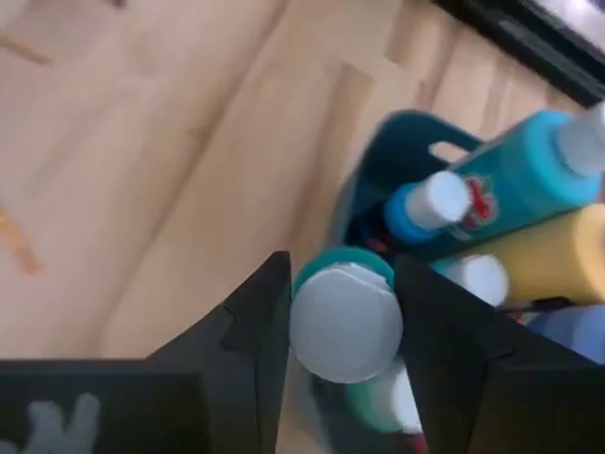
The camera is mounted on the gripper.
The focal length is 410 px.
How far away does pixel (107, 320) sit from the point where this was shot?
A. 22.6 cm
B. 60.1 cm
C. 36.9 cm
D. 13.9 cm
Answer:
A.
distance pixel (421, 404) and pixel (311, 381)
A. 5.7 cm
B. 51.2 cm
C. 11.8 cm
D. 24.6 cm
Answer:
C.
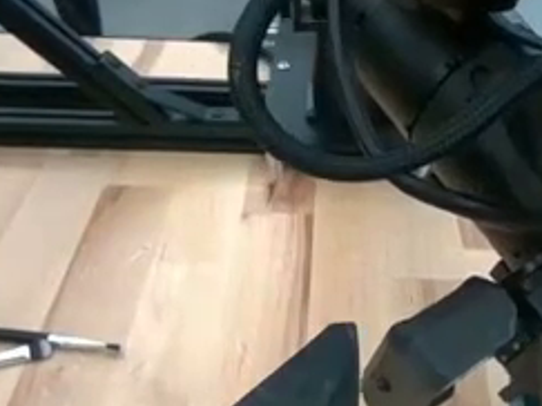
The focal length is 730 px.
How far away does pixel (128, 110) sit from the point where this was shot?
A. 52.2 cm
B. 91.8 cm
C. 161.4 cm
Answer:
A.
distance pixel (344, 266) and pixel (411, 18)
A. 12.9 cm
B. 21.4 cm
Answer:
B.
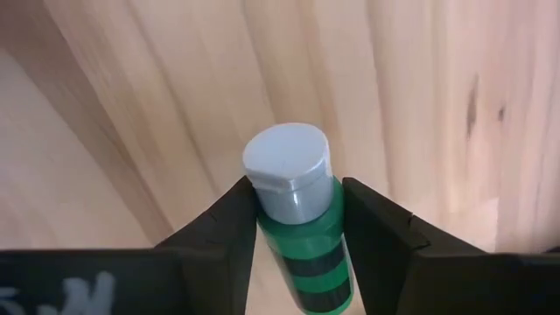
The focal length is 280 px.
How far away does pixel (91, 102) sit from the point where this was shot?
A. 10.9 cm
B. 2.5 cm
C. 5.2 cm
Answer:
A.
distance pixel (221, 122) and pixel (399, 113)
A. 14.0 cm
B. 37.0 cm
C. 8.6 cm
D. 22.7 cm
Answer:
C.
